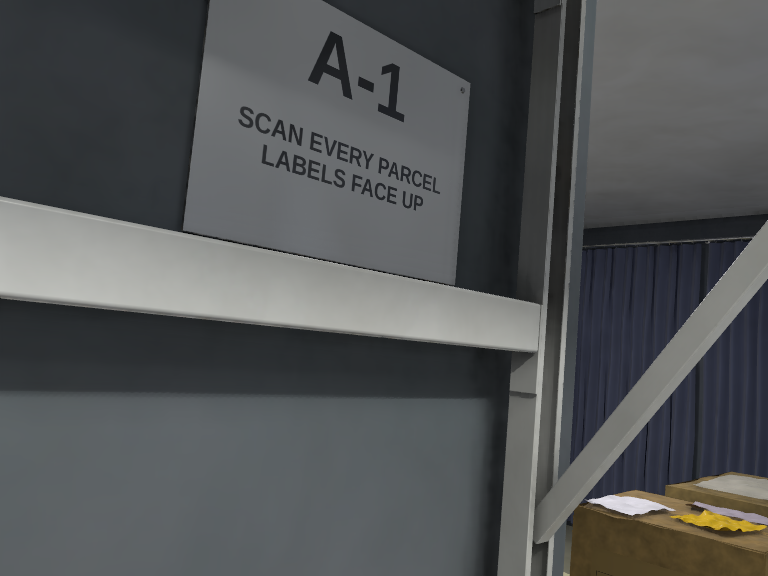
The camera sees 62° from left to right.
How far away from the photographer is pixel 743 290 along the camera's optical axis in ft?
2.081

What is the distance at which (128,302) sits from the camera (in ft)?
1.404

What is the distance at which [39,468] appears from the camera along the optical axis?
462 millimetres

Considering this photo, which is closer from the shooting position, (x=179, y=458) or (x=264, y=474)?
(x=179, y=458)

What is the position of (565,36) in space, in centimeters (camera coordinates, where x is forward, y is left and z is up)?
(87.4, -25.0, 34.7)

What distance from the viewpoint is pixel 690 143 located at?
3506mm

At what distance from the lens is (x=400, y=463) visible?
2.361ft

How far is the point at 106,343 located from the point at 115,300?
0.296ft

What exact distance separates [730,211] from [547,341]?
4.758 meters

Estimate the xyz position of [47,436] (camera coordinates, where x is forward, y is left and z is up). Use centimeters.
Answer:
(46.6, 24.7, -10.9)

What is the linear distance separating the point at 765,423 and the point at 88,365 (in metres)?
5.188

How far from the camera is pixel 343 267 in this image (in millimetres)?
559

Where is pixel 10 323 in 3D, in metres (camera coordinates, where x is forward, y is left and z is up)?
(0.450, 0.265, -0.025)

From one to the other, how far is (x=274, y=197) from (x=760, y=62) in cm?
265.8

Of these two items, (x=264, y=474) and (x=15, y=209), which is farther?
(x=264, y=474)

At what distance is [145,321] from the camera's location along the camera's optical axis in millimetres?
517

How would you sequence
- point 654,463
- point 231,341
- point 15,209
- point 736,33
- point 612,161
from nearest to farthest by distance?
1. point 15,209
2. point 231,341
3. point 736,33
4. point 612,161
5. point 654,463

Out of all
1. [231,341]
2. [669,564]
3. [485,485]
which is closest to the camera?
[231,341]

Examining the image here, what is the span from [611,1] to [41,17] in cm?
218.7

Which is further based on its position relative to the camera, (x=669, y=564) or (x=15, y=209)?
(x=669, y=564)

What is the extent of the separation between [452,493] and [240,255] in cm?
45.0

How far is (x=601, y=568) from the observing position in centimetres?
195.1

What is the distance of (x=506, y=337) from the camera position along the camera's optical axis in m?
0.727
